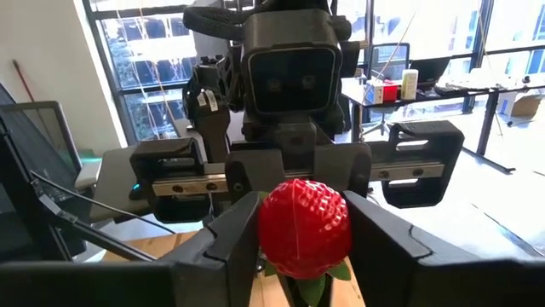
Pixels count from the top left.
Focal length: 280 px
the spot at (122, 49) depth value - 328 cm
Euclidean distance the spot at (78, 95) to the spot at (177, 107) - 108 cm
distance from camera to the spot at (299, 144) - 16 cm
